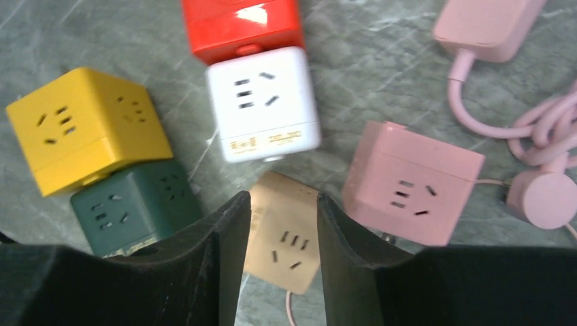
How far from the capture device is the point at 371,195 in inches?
6.48

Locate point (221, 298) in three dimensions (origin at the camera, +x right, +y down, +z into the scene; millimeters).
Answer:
(-22, 42, 90)

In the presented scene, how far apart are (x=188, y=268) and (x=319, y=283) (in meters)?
0.200

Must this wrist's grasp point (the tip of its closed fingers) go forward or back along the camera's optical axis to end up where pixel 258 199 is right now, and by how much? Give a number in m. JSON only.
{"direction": "forward", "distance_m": 0.024}

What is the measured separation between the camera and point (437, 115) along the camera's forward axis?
0.695ft

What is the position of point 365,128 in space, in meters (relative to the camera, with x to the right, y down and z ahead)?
(0.051, -0.024, 0.211)

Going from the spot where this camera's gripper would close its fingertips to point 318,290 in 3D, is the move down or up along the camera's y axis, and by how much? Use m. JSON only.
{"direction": "down", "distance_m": 0.088}

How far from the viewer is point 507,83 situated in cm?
20.5

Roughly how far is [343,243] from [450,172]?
107mm

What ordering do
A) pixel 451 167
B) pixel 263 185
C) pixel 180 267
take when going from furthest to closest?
pixel 263 185 > pixel 451 167 > pixel 180 267

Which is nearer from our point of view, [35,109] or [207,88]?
[35,109]

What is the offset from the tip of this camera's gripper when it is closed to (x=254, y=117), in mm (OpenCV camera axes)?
(-16, -43, 12)

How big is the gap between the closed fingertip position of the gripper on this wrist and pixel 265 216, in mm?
30

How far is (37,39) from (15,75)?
35mm

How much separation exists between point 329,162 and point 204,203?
10.5 cm

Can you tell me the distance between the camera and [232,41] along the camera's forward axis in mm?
150

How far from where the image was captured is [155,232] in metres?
0.178

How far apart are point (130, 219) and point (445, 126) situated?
220 mm

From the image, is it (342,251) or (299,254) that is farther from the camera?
(299,254)

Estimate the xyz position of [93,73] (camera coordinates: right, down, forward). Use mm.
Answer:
(-117, -52, 171)

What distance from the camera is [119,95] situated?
0.186 m

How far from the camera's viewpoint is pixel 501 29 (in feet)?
0.512

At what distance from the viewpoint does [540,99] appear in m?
0.205

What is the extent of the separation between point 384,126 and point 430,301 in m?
0.138

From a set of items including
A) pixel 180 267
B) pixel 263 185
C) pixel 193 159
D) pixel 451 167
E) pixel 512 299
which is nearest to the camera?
pixel 512 299

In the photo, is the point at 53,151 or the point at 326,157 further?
the point at 326,157

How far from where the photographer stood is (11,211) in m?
0.251
